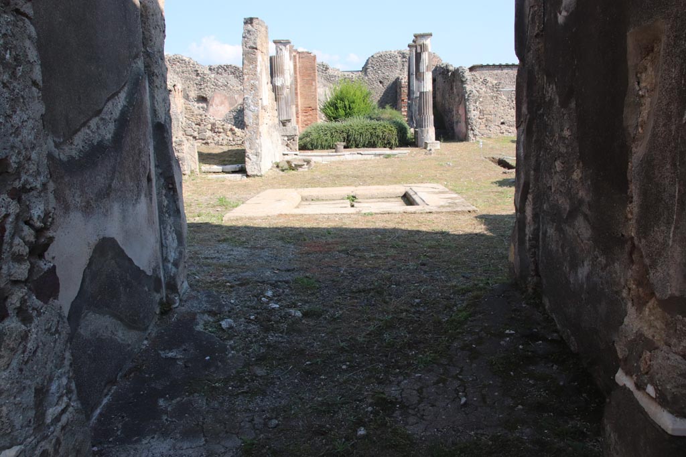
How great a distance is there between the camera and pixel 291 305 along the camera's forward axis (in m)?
3.67

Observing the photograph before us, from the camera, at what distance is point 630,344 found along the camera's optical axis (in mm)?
1621

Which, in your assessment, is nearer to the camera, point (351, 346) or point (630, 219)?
point (630, 219)

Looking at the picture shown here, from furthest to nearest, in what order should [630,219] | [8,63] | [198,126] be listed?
[198,126] → [630,219] → [8,63]

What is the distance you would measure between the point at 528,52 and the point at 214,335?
2.32 meters

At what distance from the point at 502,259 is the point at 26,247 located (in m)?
3.57

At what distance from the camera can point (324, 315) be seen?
3508 mm

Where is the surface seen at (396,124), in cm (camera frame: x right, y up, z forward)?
(160, 315, 1778)

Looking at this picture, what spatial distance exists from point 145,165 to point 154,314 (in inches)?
31.6

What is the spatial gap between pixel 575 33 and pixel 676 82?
1.23 metres

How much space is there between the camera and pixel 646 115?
1779 mm

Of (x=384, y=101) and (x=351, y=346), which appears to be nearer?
(x=351, y=346)

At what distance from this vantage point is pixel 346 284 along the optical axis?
4.05m

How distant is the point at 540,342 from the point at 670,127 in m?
1.70

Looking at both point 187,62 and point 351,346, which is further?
point 187,62

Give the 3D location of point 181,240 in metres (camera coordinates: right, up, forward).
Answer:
(-1.00, -0.07, 3.65)

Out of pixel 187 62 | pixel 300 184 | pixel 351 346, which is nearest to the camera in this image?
pixel 351 346

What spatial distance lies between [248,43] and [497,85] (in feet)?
37.0

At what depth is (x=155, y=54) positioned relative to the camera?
10.7 feet

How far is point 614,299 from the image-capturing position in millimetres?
2230

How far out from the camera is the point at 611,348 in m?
2.26

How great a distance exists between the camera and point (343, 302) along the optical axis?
12.2 feet

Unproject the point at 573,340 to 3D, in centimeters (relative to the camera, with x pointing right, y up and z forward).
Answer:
(106, -52, 271)
